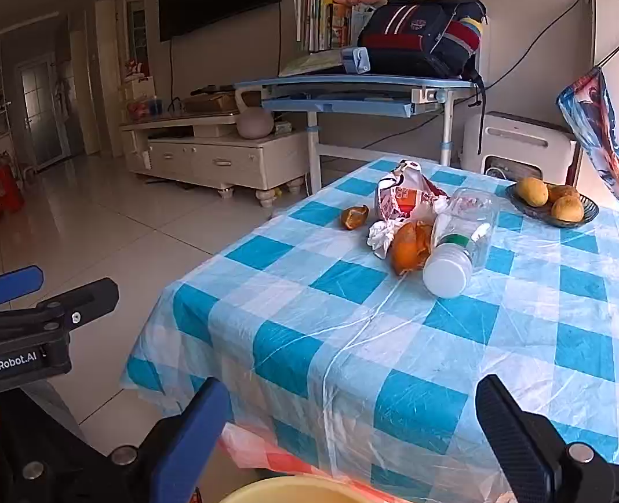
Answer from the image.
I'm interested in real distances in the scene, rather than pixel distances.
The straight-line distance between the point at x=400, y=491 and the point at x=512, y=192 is 440 mm.
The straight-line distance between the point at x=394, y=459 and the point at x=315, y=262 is 201 mm.
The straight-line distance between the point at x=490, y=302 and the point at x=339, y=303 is 132 mm.
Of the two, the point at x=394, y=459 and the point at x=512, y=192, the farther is the point at x=512, y=192.
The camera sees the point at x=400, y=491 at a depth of 250 mm.
